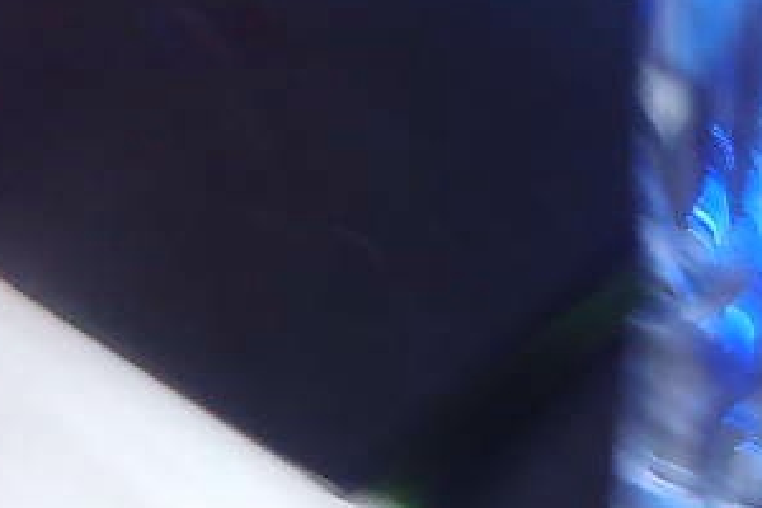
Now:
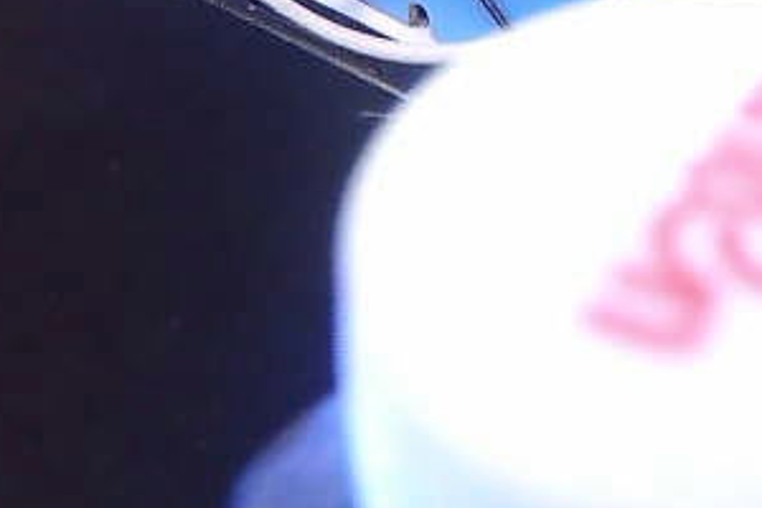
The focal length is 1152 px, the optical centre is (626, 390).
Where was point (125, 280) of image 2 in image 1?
[395, 64]
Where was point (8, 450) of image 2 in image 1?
[343, 150]
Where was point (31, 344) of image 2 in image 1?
[344, 97]
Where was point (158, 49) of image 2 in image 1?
out of view
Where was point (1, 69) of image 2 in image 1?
out of view
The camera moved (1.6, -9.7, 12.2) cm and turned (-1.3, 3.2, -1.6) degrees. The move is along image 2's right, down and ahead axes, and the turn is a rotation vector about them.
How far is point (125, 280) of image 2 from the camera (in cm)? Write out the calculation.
Same point in image 1: (395, 64)
Lens distortion: small
Without the rotation = (395, 64) rotated by (1.3, -3.2, 1.6) degrees = (335, 24)
Parallax in y = 24 − 280 = -256 px
Pixels from centre = 24 − 390 = -366 px
Depth = (focal length × move down − pixels from centre × move ahead) / parallax = (1152 × (-9.7) − (-366) × 12.2) / (-256) = (-11174.4 − (-4465.2)) / (-256) = -6709.2 / (-256) = 26.2 cm
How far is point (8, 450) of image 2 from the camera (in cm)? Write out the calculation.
Same point in image 1: (343, 150)
Lens distortion: small
Without the rotation = (343, 150) rotated by (1.3, -3.2, 1.6) degrees = (279, 110)
Parallax in y = 110 − 450 = -340 px
Pixels from centre = 110 − 390 = -280 px
Depth = (focal length × move down − pixels from centre × move ahead) / parallax = (1152 × (-9.7) − (-280) × 12.2) / (-340) = (-11174.4 − (-3416)) / (-340) = -7758.4 / (-340) = 22.8 cm
